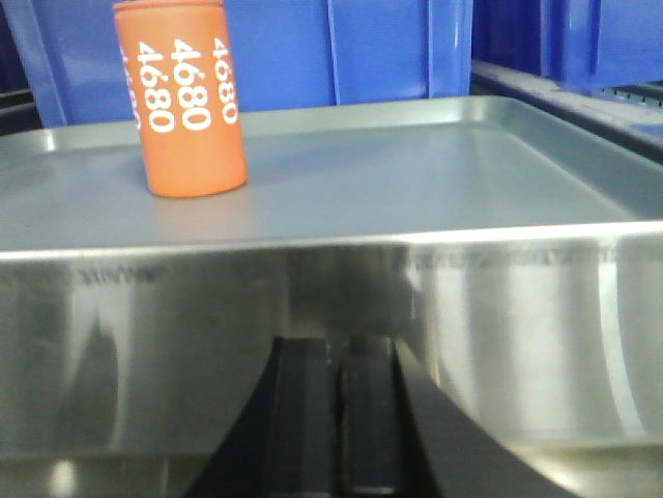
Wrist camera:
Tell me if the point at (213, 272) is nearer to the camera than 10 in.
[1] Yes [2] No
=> 1
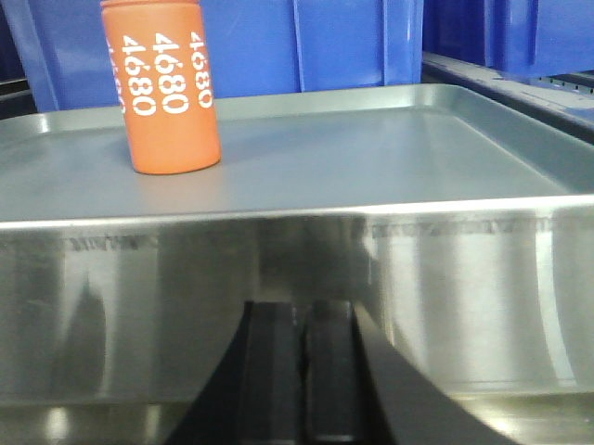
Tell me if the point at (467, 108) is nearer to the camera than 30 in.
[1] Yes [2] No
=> 1
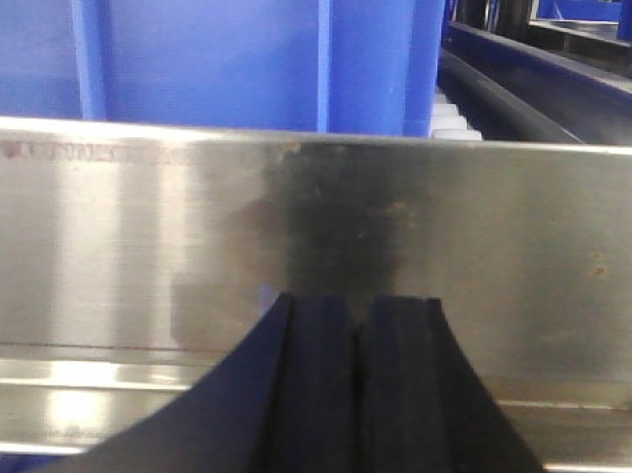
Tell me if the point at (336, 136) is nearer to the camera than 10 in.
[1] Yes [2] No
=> 1
